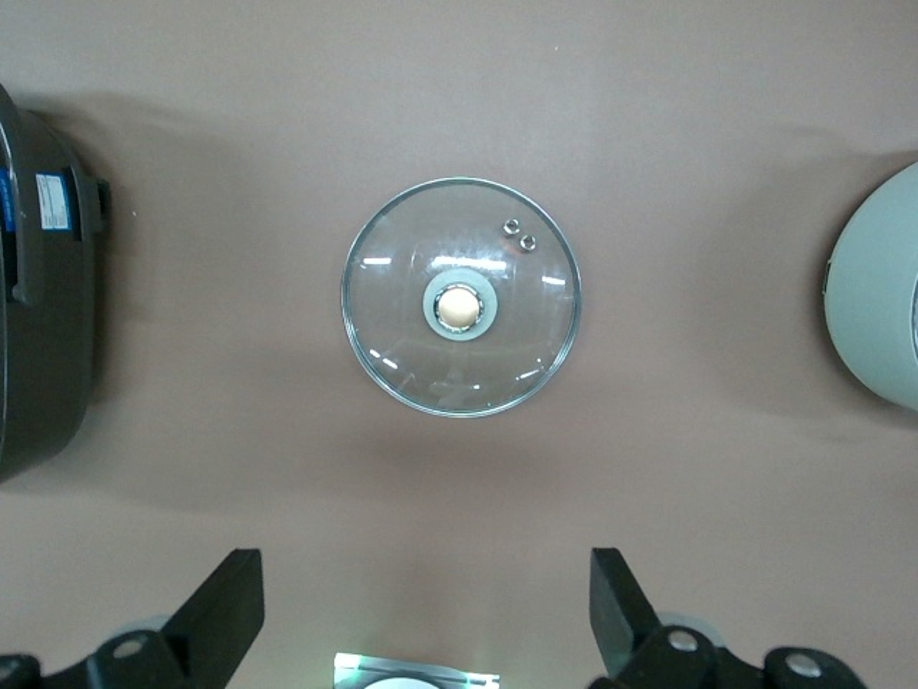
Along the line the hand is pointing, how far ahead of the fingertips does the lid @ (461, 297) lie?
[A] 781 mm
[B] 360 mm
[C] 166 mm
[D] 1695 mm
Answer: B
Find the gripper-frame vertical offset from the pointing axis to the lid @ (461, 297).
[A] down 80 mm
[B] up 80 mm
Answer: B
